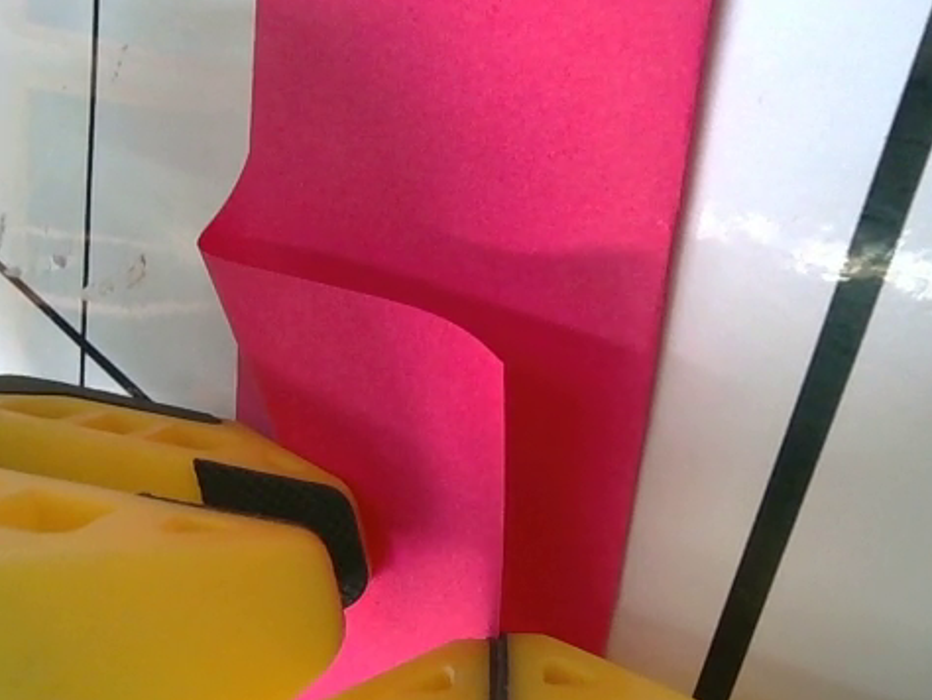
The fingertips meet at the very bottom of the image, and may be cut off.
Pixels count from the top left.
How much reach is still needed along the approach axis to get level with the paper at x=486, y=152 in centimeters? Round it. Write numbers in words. Four centimetres.
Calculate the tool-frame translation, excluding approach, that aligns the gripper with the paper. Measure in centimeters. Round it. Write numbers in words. Left by zero centimetres / up by six centimetres.
